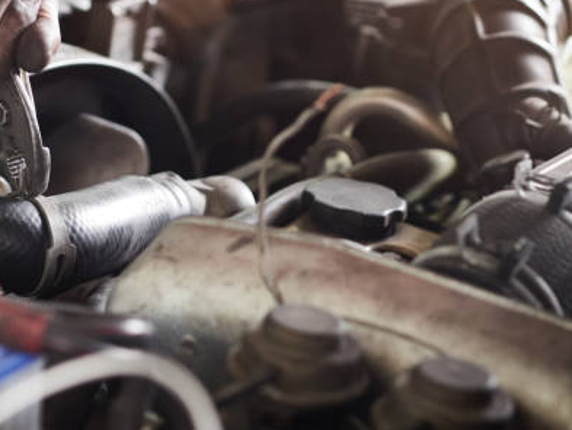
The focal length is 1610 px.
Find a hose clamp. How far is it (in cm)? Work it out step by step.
Pixel: (54, 247)
Edge pixels: (50, 200), (56, 287)
Size in the image = √((56 - 50)² + (287 - 200)²) = 87 px
True size ≈ 4.8 cm
Depth = focal length · true size / size in the image = 1610 · 4.8 / 87 = 88.8 cm
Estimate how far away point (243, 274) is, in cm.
80.1
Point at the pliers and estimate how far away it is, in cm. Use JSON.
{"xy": [8, 88], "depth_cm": 92.5}
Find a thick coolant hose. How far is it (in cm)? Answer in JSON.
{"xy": [22, 223], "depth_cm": 87.1}
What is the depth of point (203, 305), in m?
0.80
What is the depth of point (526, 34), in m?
1.14
